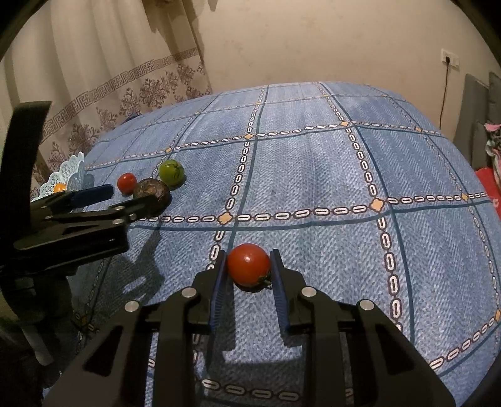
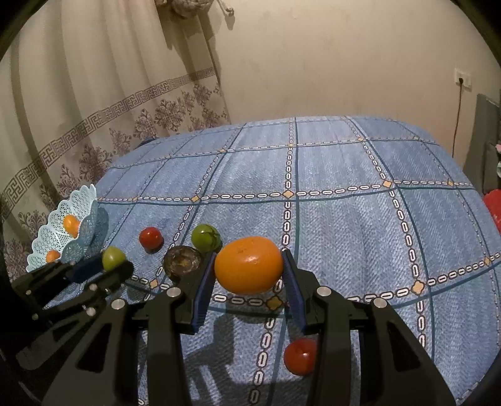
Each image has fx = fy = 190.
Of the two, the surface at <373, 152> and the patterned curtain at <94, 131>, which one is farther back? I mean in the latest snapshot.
The patterned curtain at <94, 131> is the farther one.

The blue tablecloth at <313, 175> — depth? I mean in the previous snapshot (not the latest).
It's 0.168 meters away.

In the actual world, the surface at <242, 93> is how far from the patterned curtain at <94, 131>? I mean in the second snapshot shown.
Estimated: 0.807 meters.

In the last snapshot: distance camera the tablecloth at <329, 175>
I'd say 0.234 meters.

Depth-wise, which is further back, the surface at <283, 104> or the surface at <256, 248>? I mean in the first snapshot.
Farther: the surface at <283, 104>

